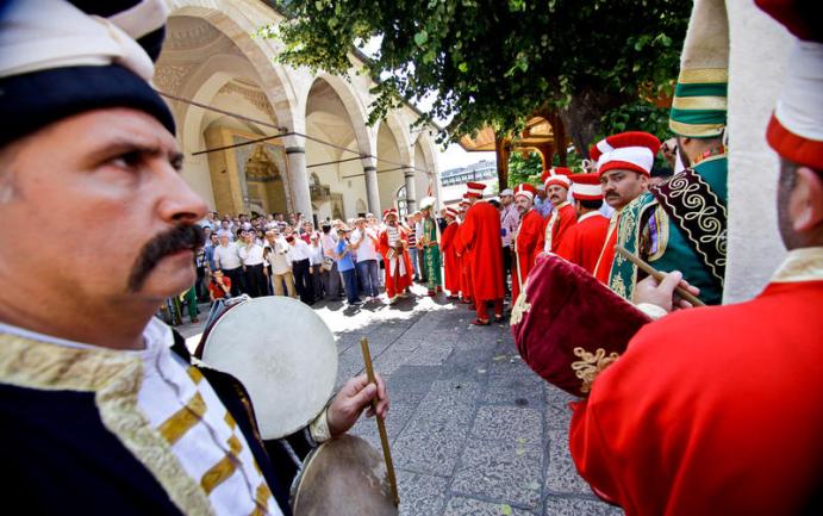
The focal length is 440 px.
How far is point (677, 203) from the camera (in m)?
1.580
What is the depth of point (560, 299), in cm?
101.2
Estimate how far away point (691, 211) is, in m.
1.557
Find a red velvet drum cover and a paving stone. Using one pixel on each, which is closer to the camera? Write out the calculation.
Red velvet drum cover: pixel (571, 324), depth: about 101.2 cm
Paving stone: pixel (502, 472), depth: about 232.3 cm
Compare the depths: 101.2 < 232.3
Closer to the camera: red velvet drum cover
